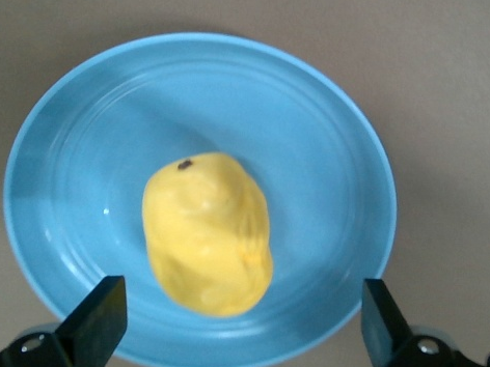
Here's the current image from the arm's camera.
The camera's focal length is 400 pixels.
Question: In the tool frame, what's the up-or-down component of the offset to the plate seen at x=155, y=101 from the tool axis in centimeters? Use signs: + is down.
Answer: -7.5

Question: Determine if the yellow potato is positioned left of the end effector.
Answer: Yep.

Question: Forward distance along the gripper's axis, fingertips to the yellow potato in centimeters?
Answer: 1.3

Question: Depth reading at the plate in centimeters?
Answer: 20.1

Question: Find the left/right offset of the plate relative to the tips of the gripper. I need it in centimeters. Use signs: + is right.
Answer: -4.9

Question: Measure how far the yellow potato sits above or below the gripper's centerline in the wrist view. I need it in centimeters. Count down as positive.
Answer: -2.4

